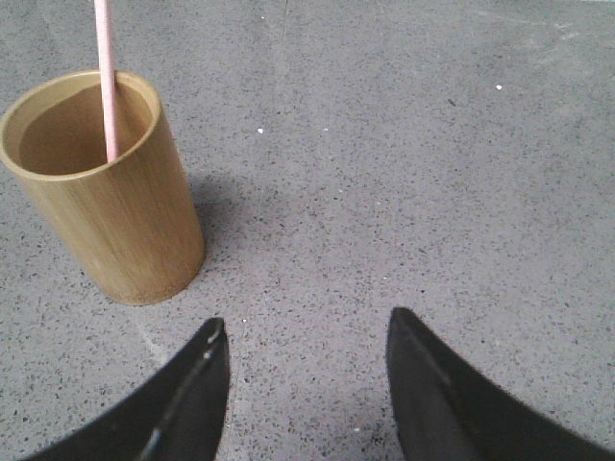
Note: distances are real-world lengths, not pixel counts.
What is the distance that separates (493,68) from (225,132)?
0.906 feet

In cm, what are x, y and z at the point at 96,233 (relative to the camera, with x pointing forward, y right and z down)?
(24.7, -10.8, 0.7)

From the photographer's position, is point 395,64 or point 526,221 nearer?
point 526,221

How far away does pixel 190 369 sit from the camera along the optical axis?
8.7cm

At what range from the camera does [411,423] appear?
0.094 meters

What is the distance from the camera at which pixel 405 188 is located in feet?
1.255

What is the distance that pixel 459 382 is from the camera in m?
0.080

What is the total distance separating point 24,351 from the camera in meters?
0.301

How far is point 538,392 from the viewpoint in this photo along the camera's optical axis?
28.4cm

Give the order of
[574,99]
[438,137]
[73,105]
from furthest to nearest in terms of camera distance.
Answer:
[574,99] → [438,137] → [73,105]

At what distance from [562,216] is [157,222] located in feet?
0.973

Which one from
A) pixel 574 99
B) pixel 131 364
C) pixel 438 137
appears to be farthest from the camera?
pixel 574 99

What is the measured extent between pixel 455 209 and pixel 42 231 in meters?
0.314

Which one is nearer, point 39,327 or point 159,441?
point 159,441

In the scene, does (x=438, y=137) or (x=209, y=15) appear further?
(x=209, y=15)

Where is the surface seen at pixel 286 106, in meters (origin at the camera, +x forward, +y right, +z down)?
(0.445, -0.017, -0.107)

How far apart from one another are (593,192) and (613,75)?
0.170 meters

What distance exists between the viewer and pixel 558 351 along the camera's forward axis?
0.300m

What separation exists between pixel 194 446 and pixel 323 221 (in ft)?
0.941

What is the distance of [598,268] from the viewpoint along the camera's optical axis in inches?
13.23

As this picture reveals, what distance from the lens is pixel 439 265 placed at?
1.110 ft

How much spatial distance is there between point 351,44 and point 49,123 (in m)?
0.335

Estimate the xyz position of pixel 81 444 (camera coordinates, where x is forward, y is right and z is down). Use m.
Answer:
(0.065, -0.031, 0.031)
